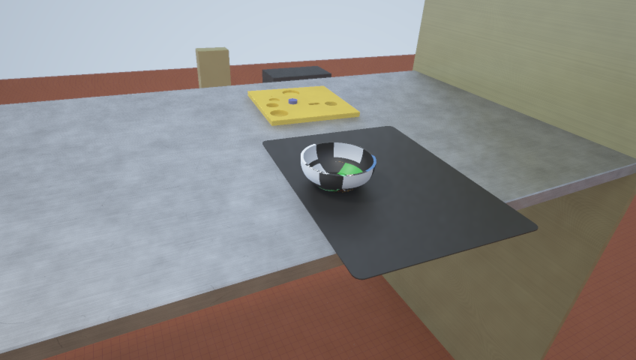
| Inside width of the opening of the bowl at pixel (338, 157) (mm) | 113 |
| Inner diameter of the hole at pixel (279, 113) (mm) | 42 |
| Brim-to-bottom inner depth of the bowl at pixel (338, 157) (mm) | 44 |
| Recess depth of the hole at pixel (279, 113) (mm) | 10 |
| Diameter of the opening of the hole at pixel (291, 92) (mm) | 46 |
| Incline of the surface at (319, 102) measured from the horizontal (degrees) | 1 |
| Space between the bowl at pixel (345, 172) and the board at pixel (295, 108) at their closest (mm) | 209 |
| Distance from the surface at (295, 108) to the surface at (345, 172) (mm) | 309 |
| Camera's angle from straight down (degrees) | 60 |
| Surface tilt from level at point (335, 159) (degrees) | 54 |
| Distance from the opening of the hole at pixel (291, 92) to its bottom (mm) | 7 |
